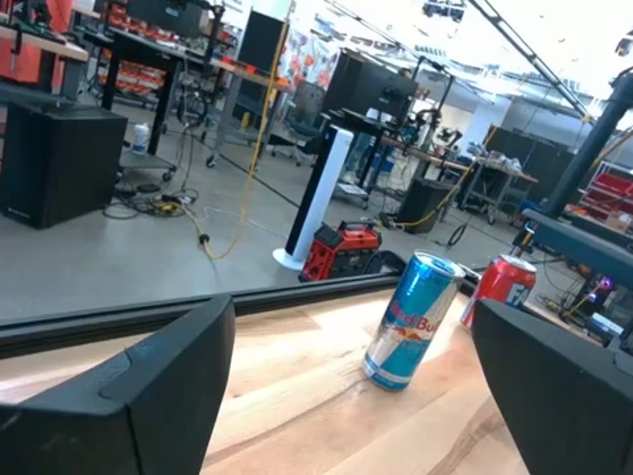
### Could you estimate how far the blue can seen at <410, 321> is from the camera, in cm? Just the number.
39.1

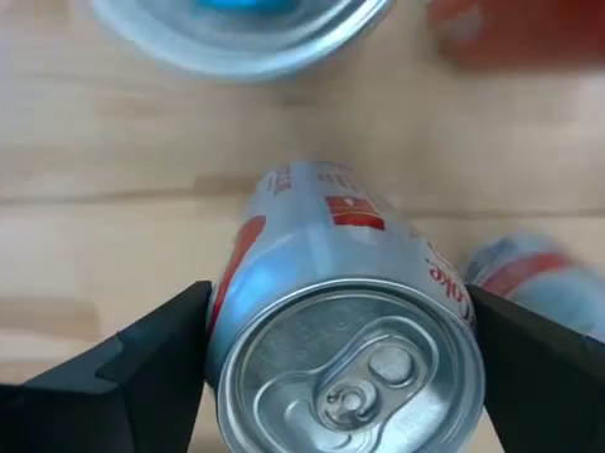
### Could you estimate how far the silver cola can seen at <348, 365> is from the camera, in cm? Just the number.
7.5

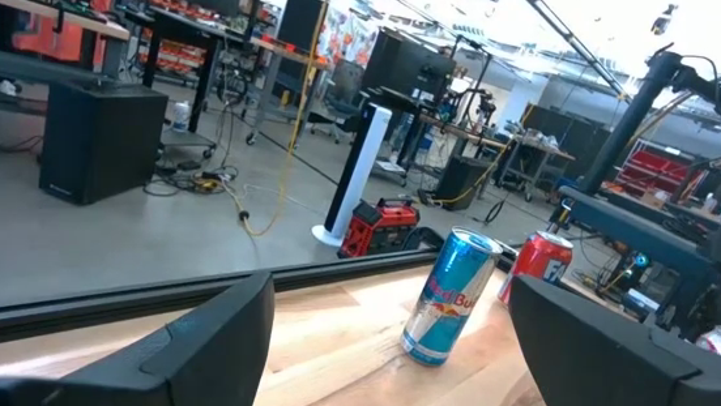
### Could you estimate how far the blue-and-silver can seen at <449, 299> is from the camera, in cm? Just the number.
38.8

